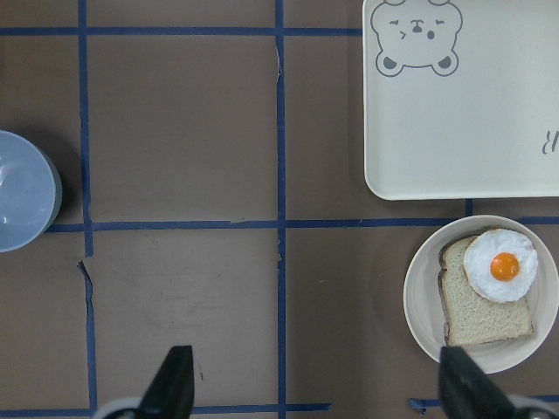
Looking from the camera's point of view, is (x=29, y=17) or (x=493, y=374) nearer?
(x=29, y=17)

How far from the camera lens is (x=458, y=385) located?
129 mm

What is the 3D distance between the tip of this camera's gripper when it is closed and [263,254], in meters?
0.351

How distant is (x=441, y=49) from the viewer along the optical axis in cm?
50.4

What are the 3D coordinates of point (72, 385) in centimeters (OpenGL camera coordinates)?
(-26.3, -21.9, -50.6)

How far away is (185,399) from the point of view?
5.30 inches

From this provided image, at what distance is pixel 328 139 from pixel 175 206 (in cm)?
20.8

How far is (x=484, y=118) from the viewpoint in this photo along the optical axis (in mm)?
510

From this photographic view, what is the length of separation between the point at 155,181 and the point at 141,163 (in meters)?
0.027

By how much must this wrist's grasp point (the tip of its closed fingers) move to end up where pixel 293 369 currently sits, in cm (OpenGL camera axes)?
(0.3, -14.5, -35.6)

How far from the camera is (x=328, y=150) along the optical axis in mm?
506

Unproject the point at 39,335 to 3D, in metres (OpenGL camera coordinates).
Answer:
(-0.301, -0.155, -0.502)

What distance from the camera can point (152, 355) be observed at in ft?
1.669

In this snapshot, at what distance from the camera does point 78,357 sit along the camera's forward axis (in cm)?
50.5

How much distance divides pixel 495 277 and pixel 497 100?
0.220 m

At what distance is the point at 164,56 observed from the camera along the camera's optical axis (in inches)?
19.43

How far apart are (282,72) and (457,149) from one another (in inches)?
9.43

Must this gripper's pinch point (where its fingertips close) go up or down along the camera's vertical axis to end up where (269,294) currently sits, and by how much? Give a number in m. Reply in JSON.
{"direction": "down", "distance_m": 0.048}

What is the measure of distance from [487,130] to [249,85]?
1.000ft

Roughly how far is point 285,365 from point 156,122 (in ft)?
1.129

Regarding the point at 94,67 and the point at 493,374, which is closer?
the point at 94,67

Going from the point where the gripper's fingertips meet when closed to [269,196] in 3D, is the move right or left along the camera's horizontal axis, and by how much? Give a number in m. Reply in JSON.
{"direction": "left", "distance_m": 0.028}

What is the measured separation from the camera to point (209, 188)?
0.503m

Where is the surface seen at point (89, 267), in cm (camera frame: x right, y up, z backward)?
(-23.8, -7.0, -50.1)

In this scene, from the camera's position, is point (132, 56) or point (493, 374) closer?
point (132, 56)
